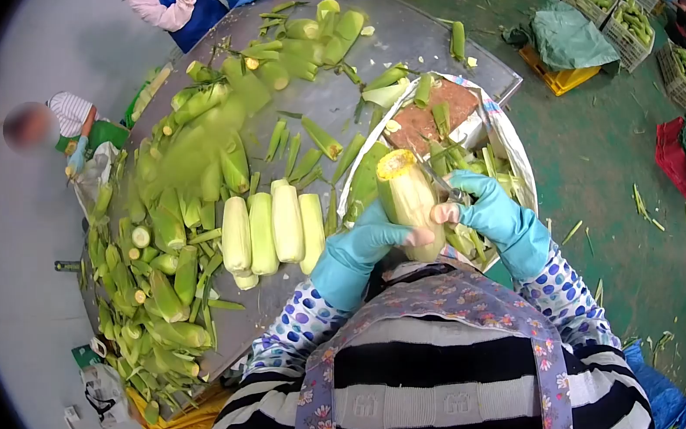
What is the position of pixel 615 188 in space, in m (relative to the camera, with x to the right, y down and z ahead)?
(1.913, -0.185, 1.136)

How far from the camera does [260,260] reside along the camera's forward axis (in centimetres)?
56.9

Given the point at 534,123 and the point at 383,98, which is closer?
the point at 383,98

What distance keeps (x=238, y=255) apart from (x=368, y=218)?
30.3 centimetres

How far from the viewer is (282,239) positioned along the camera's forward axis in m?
0.557

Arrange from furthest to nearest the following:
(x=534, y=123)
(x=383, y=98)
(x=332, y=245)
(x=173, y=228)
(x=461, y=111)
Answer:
(x=534, y=123), (x=173, y=228), (x=383, y=98), (x=461, y=111), (x=332, y=245)

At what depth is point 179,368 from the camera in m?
0.714

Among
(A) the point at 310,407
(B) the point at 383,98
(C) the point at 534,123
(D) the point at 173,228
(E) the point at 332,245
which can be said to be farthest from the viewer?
(C) the point at 534,123

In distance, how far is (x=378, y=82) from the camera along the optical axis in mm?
646

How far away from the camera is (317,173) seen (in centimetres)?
67.3

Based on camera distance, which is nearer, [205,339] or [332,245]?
[332,245]

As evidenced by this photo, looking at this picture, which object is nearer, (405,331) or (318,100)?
(405,331)

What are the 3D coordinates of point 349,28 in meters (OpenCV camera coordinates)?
(0.006, -0.559, 0.668)

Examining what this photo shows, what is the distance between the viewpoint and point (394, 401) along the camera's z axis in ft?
0.499

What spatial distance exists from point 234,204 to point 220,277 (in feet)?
0.989

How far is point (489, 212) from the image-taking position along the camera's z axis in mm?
301

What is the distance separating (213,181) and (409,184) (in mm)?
652

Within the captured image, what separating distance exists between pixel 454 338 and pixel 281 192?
0.478m

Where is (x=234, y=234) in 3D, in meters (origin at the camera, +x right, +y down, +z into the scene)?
(-0.232, 0.043, 0.539)

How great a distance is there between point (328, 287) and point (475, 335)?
22.8 centimetres

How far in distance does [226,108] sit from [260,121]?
134mm

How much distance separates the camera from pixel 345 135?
67.0 cm

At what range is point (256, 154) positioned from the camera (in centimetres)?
74.1
